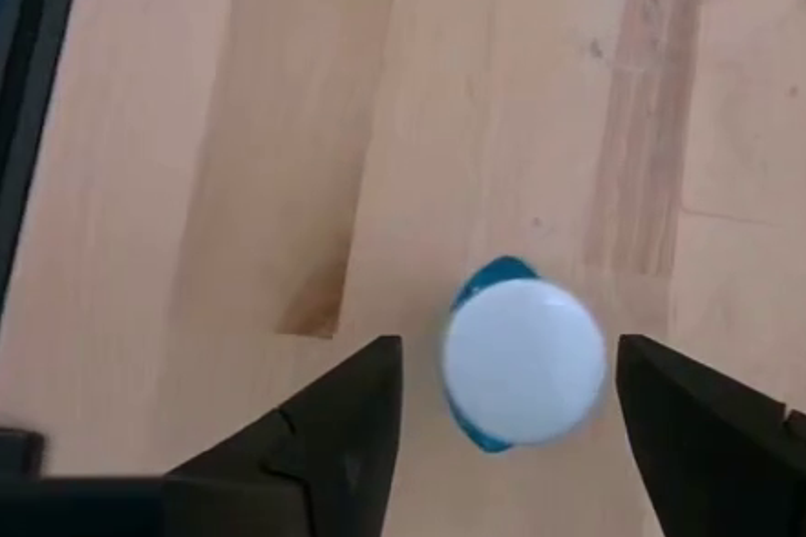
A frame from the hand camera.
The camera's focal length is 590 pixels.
Give the depth of the white cap at pixel (525, 369) relative to the camera. Answer in cm.
8.1 cm.
